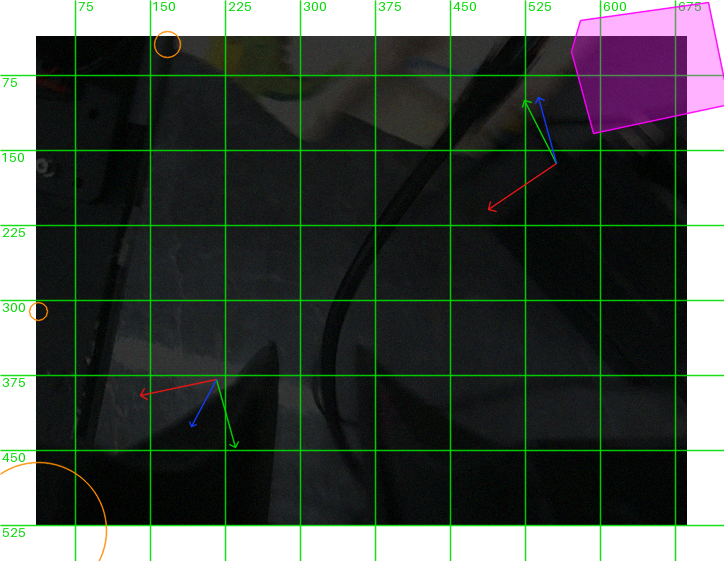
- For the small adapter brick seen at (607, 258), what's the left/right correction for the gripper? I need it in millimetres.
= 132 right
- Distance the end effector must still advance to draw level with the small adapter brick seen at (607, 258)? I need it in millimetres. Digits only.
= 68
